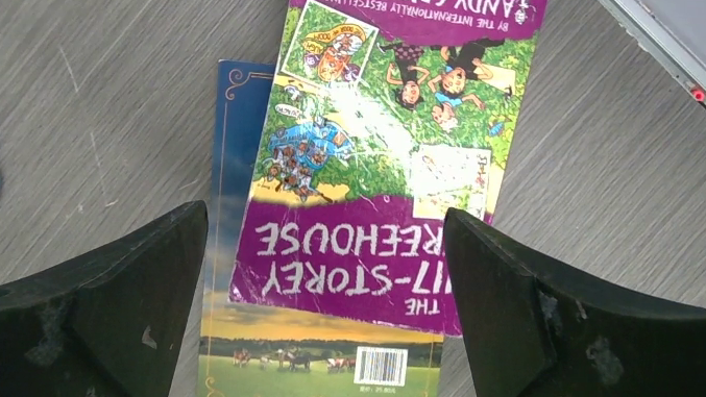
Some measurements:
Distance from the jaw tips to the purple book at column 387, row 124 along the approach axis, in inches?
3.2 inches.

The blue book at column 230, row 155, relative to the gripper: left side or right side?
Left.

